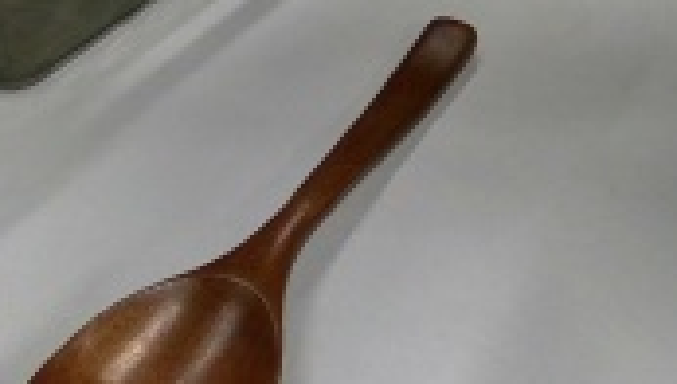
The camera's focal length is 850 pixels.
[INFO] the point at <228, 84> camera depth: 23.7 centimeters.
[INFO] the point at <487, 41> camera depth: 26.1 centimeters.
[INFO] the point at <205, 303> camera depth: 16.3 centimeters.
